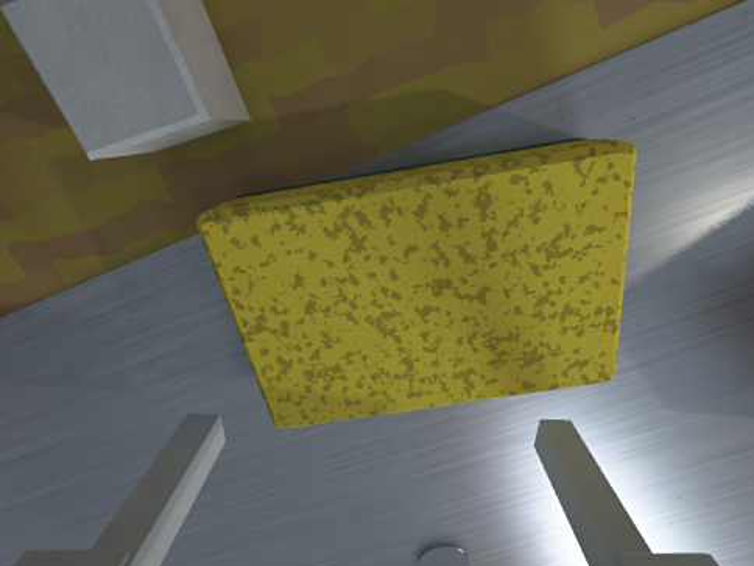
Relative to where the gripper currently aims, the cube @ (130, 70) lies 4.6 centimetres to the left and 9.7 centimetres up.
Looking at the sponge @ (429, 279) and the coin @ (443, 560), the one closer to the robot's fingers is the sponge.
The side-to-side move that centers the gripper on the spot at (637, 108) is 7.0 centimetres to the right.
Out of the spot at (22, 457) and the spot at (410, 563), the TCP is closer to the spot at (410, 563).
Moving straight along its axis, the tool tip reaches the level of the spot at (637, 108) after 2.0 centimetres.
